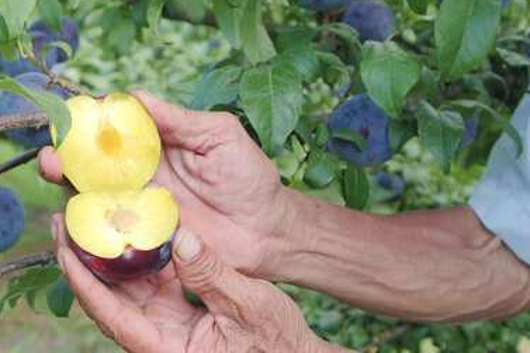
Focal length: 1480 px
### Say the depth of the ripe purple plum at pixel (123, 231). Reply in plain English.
The picture puts the ripe purple plum at pixel (123, 231) at a depth of 896 mm.

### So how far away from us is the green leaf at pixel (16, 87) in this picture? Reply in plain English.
The picture puts the green leaf at pixel (16, 87) at a depth of 757 mm.

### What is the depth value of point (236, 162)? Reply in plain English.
The camera is separated from point (236, 162) by 944 mm.

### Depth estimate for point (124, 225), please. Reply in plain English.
In camera coordinates, point (124, 225) has a depth of 897 mm.

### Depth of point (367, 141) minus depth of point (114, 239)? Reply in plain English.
The distance from the camera to point (367, 141) minus the distance to point (114, 239) comes out to 151 mm.

